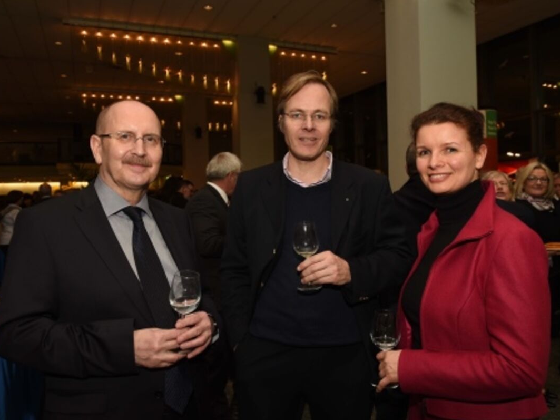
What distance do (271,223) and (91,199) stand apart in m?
0.66

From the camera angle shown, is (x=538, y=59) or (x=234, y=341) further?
(x=538, y=59)

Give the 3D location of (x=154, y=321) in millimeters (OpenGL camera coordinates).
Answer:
(-405, -359, -1531)

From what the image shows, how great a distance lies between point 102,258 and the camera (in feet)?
4.89

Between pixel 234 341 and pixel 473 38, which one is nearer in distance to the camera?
pixel 234 341

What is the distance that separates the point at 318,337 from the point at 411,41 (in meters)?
4.94

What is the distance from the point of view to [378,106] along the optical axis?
14746mm

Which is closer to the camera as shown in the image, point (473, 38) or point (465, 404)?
point (465, 404)

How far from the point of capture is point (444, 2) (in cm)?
574

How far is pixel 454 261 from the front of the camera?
1442 millimetres

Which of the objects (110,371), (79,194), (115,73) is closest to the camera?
(110,371)

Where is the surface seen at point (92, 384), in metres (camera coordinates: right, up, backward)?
(-0.58, -0.54, -1.47)

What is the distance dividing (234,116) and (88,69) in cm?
462

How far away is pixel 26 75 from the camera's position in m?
12.9

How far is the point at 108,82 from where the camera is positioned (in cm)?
1388

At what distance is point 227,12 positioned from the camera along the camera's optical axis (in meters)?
8.55

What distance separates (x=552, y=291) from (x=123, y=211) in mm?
5075

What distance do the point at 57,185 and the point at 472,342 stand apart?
23.2 m

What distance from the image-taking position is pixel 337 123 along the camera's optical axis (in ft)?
6.46

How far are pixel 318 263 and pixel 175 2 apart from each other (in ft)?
25.3

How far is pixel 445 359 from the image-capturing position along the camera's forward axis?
4.49 ft

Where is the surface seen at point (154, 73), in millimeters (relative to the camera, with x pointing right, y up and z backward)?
(-2683, 2910, -10104)

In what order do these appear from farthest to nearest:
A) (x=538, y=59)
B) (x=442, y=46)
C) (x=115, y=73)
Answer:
(x=115, y=73), (x=538, y=59), (x=442, y=46)
